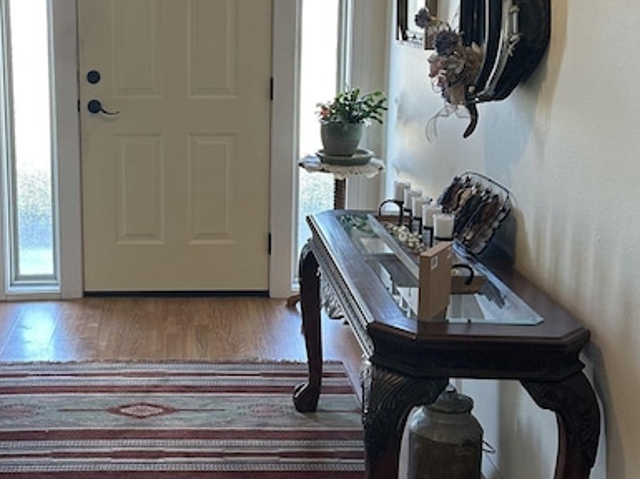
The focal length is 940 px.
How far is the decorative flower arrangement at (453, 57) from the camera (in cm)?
259.2
